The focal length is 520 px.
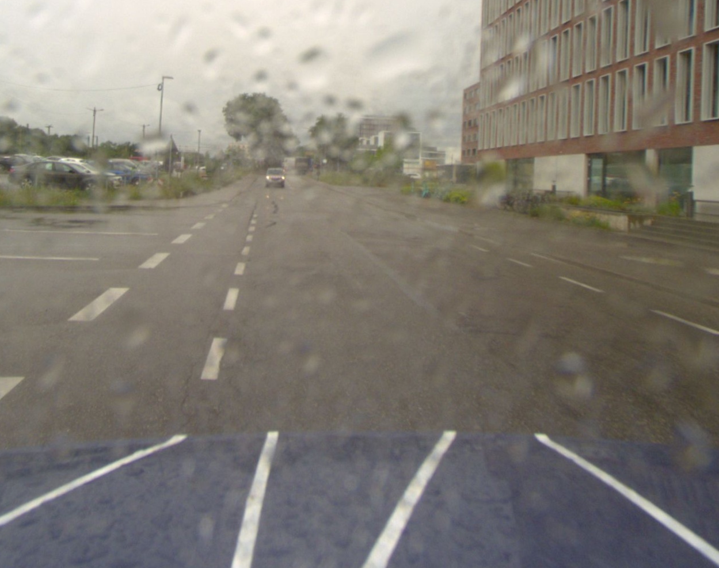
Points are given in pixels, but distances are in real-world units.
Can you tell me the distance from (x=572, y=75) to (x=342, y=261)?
26.7 metres

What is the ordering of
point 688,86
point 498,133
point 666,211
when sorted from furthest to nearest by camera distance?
point 498,133
point 688,86
point 666,211

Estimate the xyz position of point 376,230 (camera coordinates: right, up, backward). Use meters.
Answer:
(0.35, 1.50, -14.58)

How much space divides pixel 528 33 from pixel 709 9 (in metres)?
16.3

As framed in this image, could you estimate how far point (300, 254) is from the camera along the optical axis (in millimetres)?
9901

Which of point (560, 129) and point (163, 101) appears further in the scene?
point (560, 129)

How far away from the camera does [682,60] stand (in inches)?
867

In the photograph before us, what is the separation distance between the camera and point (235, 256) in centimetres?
996

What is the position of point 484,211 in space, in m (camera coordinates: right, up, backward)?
(5.65, 3.56, -25.77)

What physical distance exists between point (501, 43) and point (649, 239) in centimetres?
2860

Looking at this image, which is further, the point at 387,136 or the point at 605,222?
the point at 387,136

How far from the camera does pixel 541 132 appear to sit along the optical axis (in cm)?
3429

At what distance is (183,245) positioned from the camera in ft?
36.5

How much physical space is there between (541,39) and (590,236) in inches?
870

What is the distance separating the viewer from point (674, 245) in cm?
1599

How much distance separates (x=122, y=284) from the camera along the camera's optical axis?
7.33 metres

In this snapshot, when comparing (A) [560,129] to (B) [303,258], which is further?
(A) [560,129]

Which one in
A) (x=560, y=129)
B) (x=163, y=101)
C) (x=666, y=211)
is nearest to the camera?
(x=666, y=211)

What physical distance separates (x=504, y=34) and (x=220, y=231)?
112 ft

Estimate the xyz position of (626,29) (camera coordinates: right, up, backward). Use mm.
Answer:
(12563, 12243, -25482)

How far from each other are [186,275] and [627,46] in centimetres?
2586

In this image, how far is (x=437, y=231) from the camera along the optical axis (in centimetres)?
1635

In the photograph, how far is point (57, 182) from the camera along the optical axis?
69.9ft
